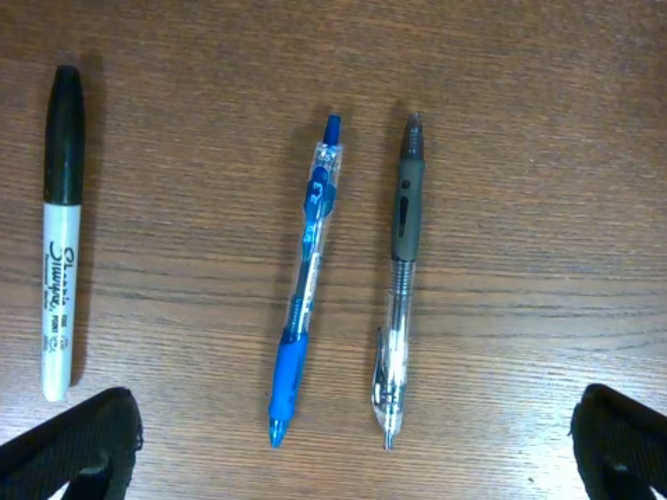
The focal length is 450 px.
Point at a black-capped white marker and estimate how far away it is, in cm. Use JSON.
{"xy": [63, 160], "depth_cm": 16.6}
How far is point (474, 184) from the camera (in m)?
0.185
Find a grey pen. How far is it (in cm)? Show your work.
Pixel: (391, 368)
Endpoints: (383, 434), (420, 120)
Size in pixels = √((420 - 383)² + (434 - 120)²) = 316 px
Physical size ≈ 13.5 cm
Depth = focal length · physical size / size in pixels = 450 · 13.5 / 316 = 19.2 cm
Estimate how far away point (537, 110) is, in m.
0.180
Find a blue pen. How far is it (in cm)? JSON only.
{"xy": [328, 150], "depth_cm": 17.0}
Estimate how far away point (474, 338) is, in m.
0.199
